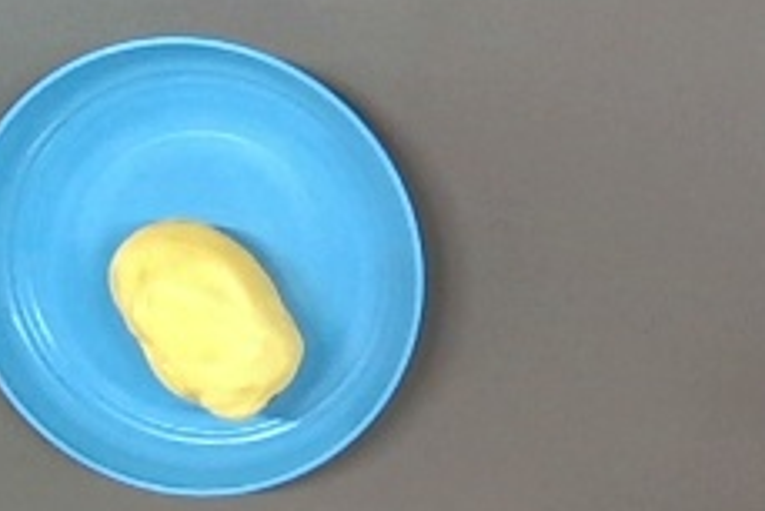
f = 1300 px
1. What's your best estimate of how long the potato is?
Roughly 8.8 centimetres at its longest.
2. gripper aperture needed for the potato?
It's about 6.0 centimetres across.
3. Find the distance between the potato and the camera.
Depth: 52.7 centimetres.
